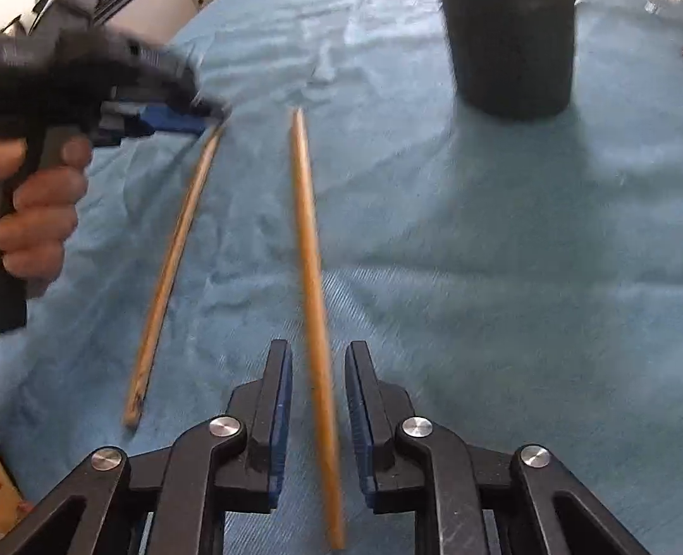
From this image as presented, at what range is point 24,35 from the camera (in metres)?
0.099

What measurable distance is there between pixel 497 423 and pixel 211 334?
0.128m

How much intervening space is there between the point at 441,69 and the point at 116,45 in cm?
19.3

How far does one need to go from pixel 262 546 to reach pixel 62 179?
0.182 metres

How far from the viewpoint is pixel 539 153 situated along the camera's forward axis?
16.9 cm

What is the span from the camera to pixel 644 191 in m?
0.140

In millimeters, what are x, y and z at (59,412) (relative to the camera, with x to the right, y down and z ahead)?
(-165, 84, 176)

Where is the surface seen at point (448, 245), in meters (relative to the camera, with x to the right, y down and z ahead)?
(0.046, -0.013, 0.161)

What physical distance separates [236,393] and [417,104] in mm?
189

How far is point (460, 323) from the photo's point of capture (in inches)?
5.60

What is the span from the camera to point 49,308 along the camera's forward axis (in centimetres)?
22.4

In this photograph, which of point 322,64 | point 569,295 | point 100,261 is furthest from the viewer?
point 322,64

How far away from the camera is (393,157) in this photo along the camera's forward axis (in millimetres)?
195

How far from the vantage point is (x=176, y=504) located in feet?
0.178

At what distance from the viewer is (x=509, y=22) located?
134 millimetres

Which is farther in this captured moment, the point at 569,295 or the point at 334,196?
the point at 334,196

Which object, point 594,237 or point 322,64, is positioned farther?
point 322,64

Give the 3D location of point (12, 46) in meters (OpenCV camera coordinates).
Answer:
(-0.136, -0.094, 0.095)

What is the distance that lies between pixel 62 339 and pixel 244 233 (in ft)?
0.480

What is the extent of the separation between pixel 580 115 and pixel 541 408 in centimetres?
15.7

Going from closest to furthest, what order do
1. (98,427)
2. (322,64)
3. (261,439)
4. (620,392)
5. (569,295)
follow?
(261,439) → (620,392) → (569,295) → (98,427) → (322,64)

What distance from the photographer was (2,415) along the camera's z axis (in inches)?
7.36

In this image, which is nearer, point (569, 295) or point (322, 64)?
point (569, 295)
